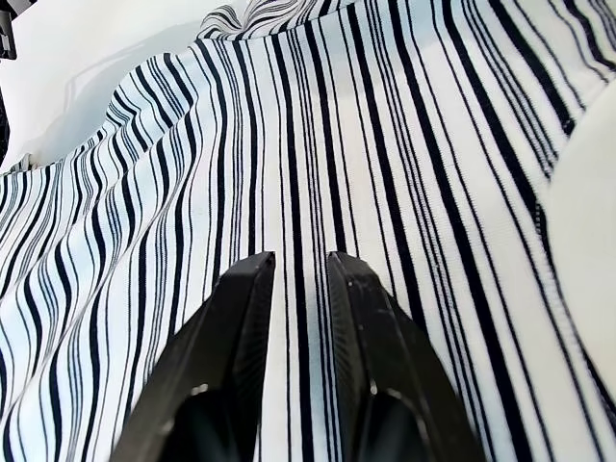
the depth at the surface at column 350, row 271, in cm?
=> 7.8 cm
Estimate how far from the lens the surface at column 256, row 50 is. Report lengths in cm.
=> 20.3 cm
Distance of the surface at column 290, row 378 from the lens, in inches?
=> 4.6 in
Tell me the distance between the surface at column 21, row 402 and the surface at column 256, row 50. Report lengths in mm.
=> 259 mm
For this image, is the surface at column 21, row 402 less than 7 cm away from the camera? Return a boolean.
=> False
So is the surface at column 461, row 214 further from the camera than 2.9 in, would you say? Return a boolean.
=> True
